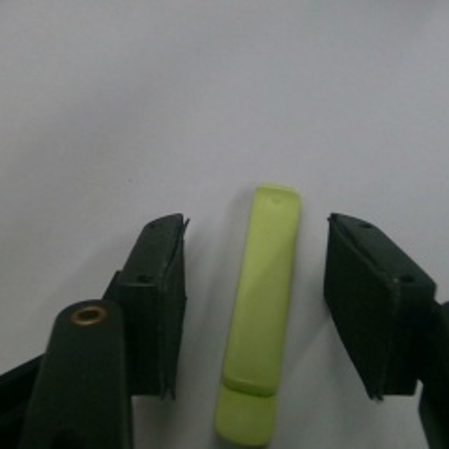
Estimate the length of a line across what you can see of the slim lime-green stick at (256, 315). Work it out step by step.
Real size ≈ 1.3 cm
Edges: (232, 312), (287, 319)
Size in pixels = √((287 - 232)² + (319 - 312)²) = 55 px
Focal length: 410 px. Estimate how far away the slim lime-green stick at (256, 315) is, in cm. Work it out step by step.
Distance = focal length × real size / size in pixels = 410 × 1.3 / 55 = 9.7 cm
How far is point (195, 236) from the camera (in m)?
0.12
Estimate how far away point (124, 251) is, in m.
0.11
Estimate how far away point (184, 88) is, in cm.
14.1
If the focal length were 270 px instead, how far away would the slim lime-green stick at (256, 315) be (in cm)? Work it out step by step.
Distance = focal length × real size / size in pixels = 270 × 1.3 / 55 = 6.4 cm
